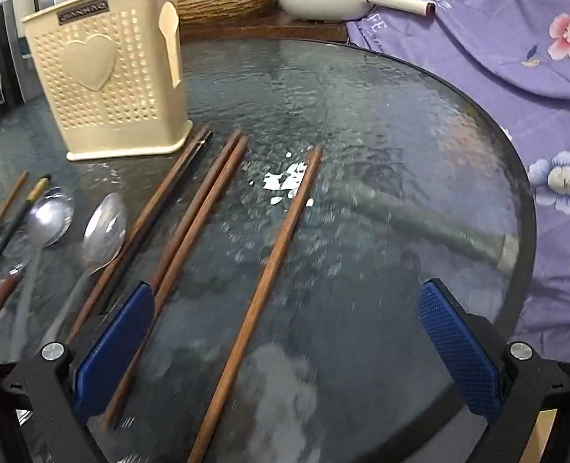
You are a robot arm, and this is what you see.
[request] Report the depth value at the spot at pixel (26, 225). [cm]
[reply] 21.6 centimeters
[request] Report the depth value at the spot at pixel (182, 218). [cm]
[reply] 22.1 centimeters
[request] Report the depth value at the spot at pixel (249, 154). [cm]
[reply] 27.6 centimeters
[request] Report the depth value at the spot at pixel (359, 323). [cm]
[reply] 16.1 centimeters
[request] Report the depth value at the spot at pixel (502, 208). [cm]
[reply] 21.7 centimeters
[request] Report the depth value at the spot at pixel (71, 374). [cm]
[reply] 6.6 centimeters
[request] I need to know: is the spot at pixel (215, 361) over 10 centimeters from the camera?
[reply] Yep
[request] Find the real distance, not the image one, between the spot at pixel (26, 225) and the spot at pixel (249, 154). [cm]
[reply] 20.9 centimeters
